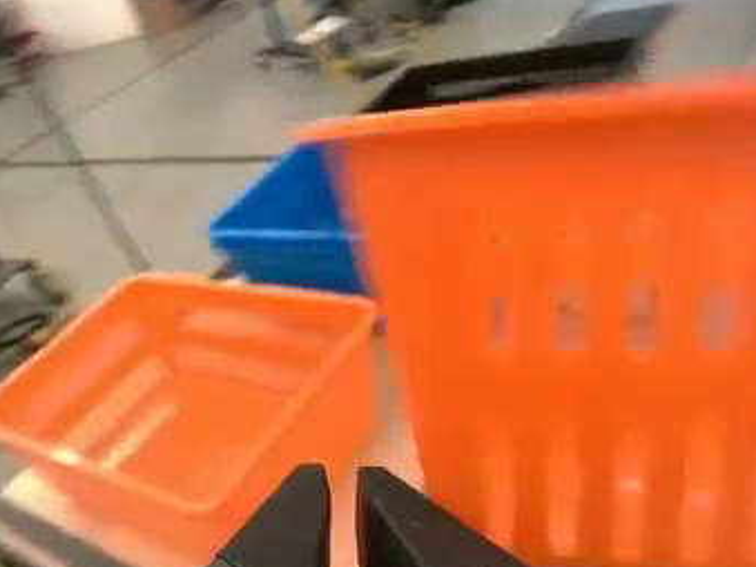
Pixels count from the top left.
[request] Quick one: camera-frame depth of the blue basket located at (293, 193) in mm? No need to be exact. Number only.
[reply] 409
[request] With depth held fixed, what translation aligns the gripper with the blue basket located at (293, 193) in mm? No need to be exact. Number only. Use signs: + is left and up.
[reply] 8, 8
